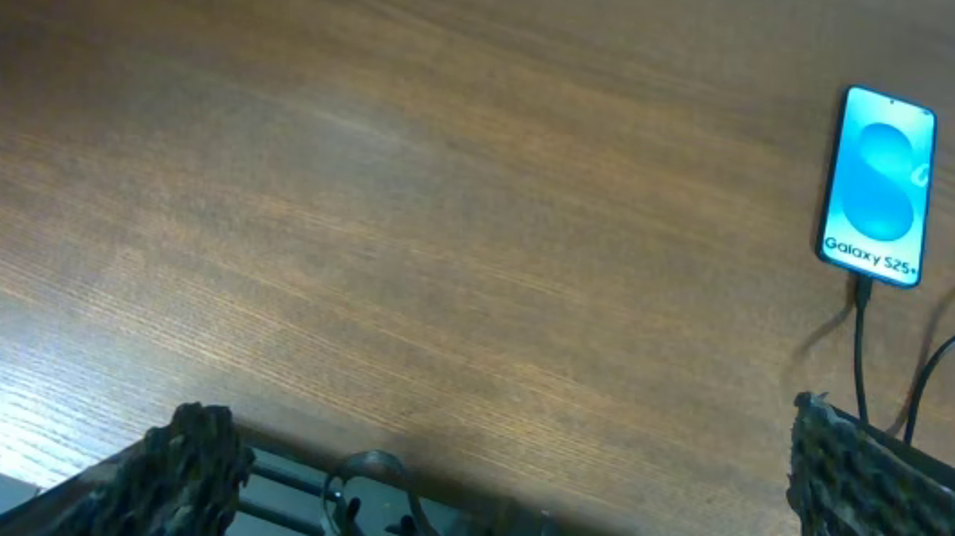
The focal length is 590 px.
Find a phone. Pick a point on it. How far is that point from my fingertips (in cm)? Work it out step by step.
Where the fingertips would meet: pixel (515, 436), depth: about 9.5 cm
Phone: pixel (873, 227), depth: about 43.0 cm
Ahead = object depth - fingertip depth = 43.0 - 9.5 = 33.5 cm
Right of the fingertips: about 26.2 cm
Down from the fingertips: about -3.5 cm
Distance = sqrt(ahead^2 + right^2 + down^2) = sqrt(33.5^2 + 26.2^2 + (-3.5)^2) = 42.7 cm
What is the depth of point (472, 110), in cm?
43.8
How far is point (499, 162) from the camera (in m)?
0.426
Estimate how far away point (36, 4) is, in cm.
43.1
